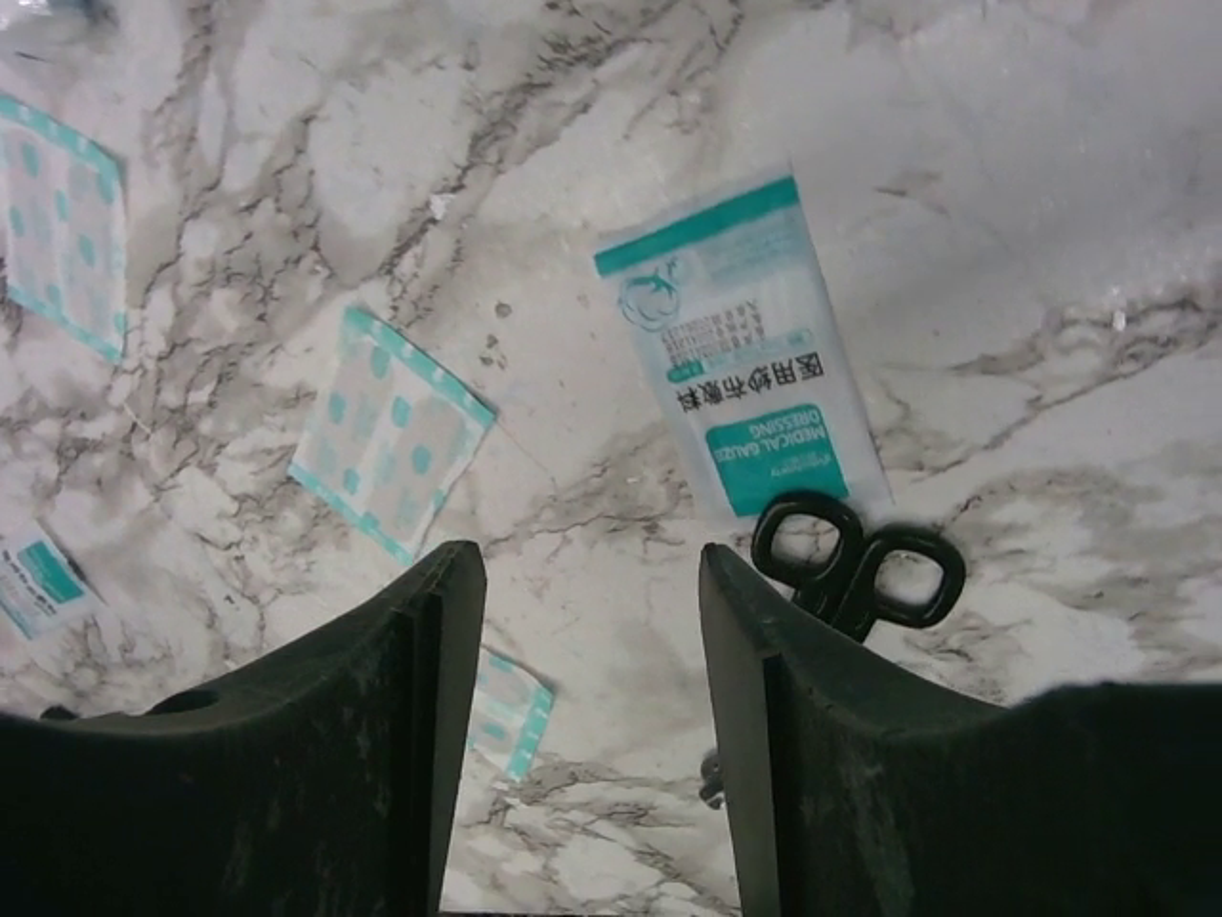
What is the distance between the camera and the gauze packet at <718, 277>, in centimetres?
about 21.1 centimetres
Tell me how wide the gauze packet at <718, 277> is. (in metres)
about 0.057 metres
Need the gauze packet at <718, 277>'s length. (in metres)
about 0.090 metres
